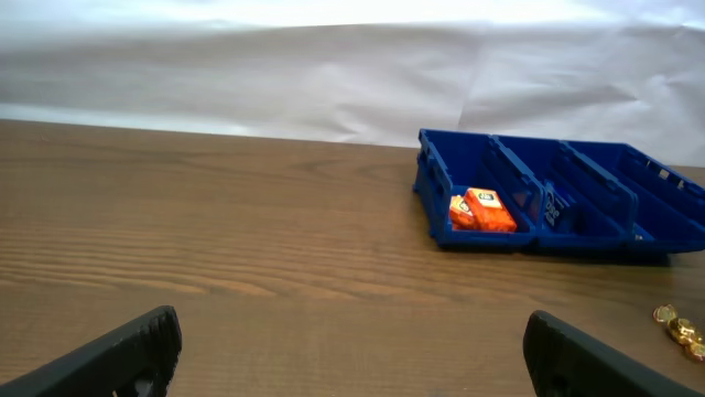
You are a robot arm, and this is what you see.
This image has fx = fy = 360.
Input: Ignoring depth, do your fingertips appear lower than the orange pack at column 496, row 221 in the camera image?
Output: Yes
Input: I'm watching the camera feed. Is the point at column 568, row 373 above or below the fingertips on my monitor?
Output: Below
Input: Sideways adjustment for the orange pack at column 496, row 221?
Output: Right by 14.3 centimetres
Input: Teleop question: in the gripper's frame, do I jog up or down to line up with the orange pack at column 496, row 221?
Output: Down
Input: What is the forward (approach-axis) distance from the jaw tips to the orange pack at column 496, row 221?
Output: 26.6 centimetres
